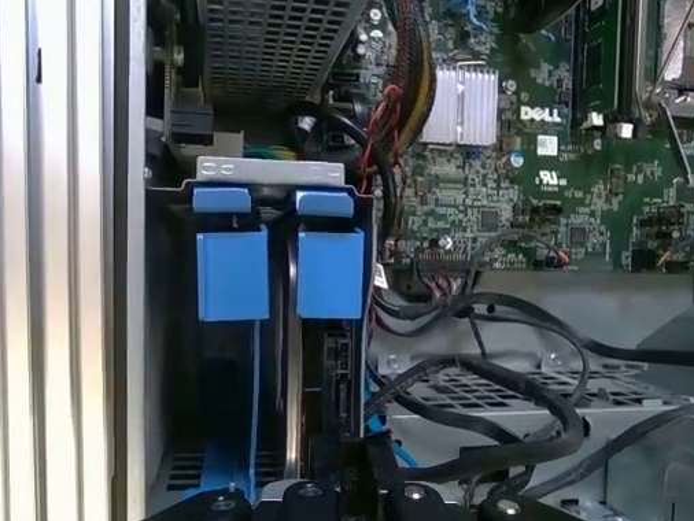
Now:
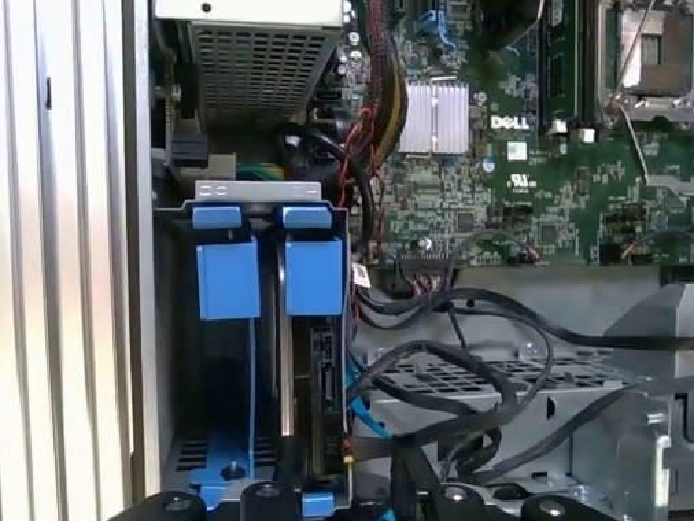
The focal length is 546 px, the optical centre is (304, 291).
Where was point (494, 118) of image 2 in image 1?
[524, 109]
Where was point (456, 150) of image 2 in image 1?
[482, 141]
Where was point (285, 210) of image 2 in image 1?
[300, 195]
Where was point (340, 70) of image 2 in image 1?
[360, 50]
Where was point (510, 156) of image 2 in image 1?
[540, 151]
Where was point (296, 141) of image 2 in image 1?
[310, 125]
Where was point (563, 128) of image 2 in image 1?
[599, 121]
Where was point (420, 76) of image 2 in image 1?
[445, 59]
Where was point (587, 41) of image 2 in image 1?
[627, 29]
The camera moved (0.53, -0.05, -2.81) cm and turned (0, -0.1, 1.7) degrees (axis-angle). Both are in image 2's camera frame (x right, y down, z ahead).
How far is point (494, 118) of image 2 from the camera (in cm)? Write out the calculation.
In image 1: (524, 109)
Lens distortion: small
Corrected for the turn = (524, 109) rotated by (0, 0.1, -1.7) degrees = (520, 102)
Shift in x = 520 - 494 = 26 px
Pixels from centre = 520 - 304 = 216 px
Depth = (focal length · move right - pixels from centre · move ahead) / shift = (546 · 0.53 - 216 · (-2.81)) / 26 = (289.38 - (-606.96)) / 26 = 896.34 / 26 = 34.5 cm
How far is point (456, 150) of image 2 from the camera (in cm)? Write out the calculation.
In image 1: (482, 141)
Lens distortion: small
Corrected for the turn = (482, 141) rotated by (0, 0.1, -1.7) degrees = (479, 136)
Shift in x = 479 - 456 = 23 px
Pixels from centre = 479 - 304 = 175 px
Depth = (focal length · move right - pixels from centre · move ahead) / shift = (546 · 0.53 - 175 · (-2.81)) / 23 = (289.38 - (-491.75)) / 23 = 781.13 / 23 = 34.0 cm
